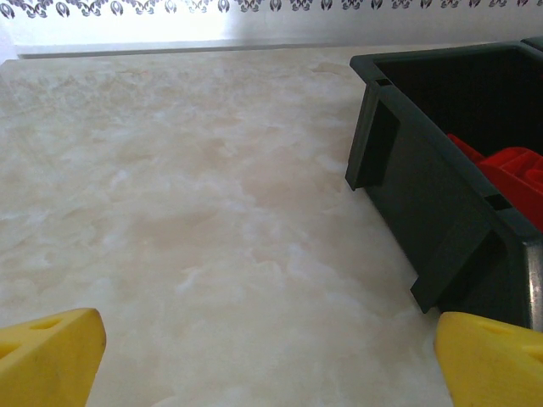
Vertical offset of the black bin seen at (473, 250) w.r.t. gripper axis, tool frame.
Answer: Up: 0.002m
The black bin seen at (473, 250) is how far from the camera?
Answer: Approximately 0.125m
left or right to line up w/ the black bin seen at (473, 250)?
Answer: Right
